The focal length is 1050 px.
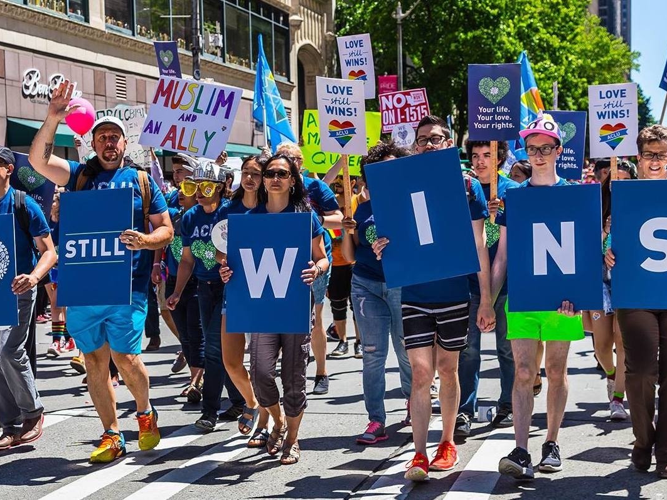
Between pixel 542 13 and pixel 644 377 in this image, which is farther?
pixel 542 13

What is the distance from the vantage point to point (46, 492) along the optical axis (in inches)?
241

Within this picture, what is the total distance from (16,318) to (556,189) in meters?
3.63

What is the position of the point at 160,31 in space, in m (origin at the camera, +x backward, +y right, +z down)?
(-27.72, -4.53, -5.74)

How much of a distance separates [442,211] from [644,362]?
1467 millimetres

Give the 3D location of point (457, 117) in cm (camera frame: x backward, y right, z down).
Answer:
(-4303, 512, -549)

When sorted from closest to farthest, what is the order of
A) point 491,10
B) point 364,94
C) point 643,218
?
point 643,218, point 364,94, point 491,10

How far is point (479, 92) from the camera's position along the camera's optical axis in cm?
779

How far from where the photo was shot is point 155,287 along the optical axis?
35.1ft

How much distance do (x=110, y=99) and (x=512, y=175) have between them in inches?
700

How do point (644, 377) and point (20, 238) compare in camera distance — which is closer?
point (644, 377)

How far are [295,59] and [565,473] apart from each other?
32.7 metres

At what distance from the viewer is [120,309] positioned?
674 centimetres

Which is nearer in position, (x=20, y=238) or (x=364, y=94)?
(x=20, y=238)

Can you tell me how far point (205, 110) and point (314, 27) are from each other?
1245 inches

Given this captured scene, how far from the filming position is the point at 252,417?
297 inches

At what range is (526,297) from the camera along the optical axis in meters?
5.97

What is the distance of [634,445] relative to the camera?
6601 millimetres

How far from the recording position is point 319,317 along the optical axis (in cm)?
906

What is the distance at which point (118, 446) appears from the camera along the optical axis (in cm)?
685

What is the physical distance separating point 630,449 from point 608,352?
4.20 ft

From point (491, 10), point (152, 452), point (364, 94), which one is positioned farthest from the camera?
point (491, 10)

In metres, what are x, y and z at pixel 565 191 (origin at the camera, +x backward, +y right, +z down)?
(-5.93, 1.32, -0.34)
